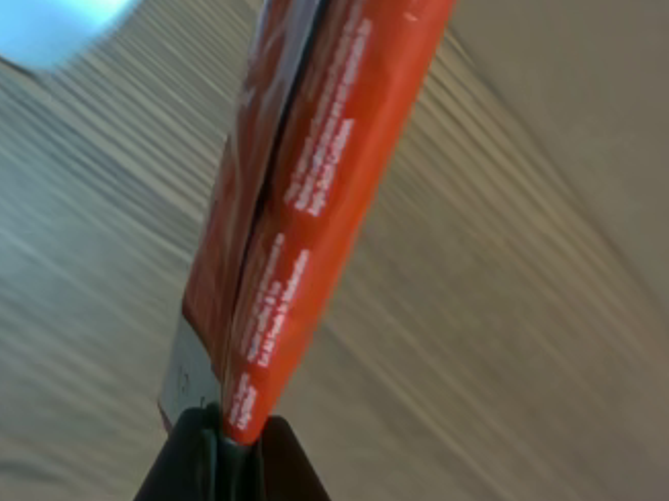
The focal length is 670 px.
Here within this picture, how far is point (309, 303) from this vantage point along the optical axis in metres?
0.08

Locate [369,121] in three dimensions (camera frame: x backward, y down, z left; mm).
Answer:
(-69, -13, -3)

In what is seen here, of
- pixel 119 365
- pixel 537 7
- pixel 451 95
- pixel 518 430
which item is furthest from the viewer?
pixel 518 430

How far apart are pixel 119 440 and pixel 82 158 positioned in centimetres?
9.6

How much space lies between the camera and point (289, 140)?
0.07 metres

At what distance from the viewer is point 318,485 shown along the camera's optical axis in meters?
0.07

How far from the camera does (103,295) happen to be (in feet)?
0.70

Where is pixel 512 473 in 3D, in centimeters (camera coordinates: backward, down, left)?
(-35.4, 11.1, -8.7)

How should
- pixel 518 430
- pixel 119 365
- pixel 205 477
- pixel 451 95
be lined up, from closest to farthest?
pixel 205 477
pixel 119 365
pixel 451 95
pixel 518 430

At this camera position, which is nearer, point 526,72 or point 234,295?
point 234,295

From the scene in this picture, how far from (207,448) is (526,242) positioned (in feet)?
0.99

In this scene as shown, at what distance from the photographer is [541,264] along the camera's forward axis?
365mm

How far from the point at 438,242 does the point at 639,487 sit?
8.94 inches

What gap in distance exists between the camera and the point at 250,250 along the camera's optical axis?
3.13 inches

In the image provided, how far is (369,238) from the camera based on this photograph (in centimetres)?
28.8

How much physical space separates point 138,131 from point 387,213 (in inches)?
4.71

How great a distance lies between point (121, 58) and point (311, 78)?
16.8 cm

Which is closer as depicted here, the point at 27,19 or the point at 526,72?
the point at 27,19

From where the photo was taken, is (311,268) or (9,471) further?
(9,471)

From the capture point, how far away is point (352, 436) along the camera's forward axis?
0.940 ft

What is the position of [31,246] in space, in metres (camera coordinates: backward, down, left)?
(-0.198, -0.001, 0.095)

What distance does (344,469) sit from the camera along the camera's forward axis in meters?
0.28
